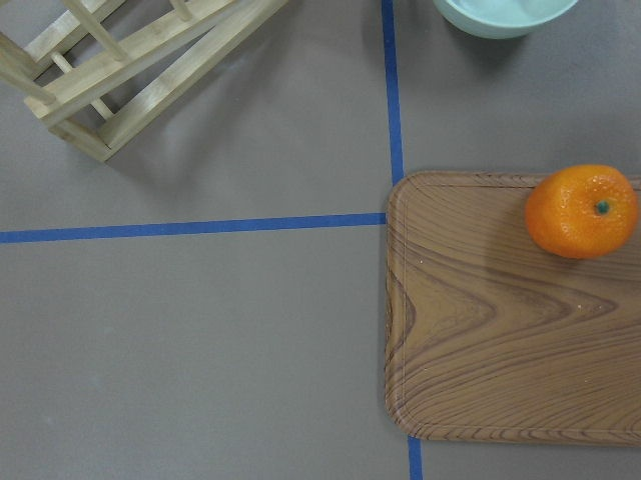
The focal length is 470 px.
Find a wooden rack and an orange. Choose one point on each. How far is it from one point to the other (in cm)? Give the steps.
Wooden rack: pixel (131, 60), depth ≈ 32.9 cm
Orange: pixel (582, 212), depth ≈ 33.4 cm
Offset in the image plane ≈ 33.9 cm
Depth offset = 33.4 - 32.9 = 0.5 cm
Distance = sqrt(offset in the image plane^2 + depth offset^2) = sqrt(33.9^2 + 0.5^2) = 33.9 cm
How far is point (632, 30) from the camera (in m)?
0.402
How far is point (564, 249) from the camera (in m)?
0.348
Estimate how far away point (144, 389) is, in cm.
39.0
